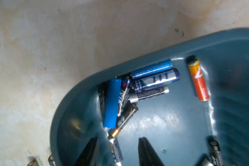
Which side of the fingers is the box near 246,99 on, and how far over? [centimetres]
About 10 centimetres right, I think.
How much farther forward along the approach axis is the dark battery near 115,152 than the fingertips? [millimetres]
Something like 27 millimetres.
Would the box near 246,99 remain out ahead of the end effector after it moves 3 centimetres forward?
No
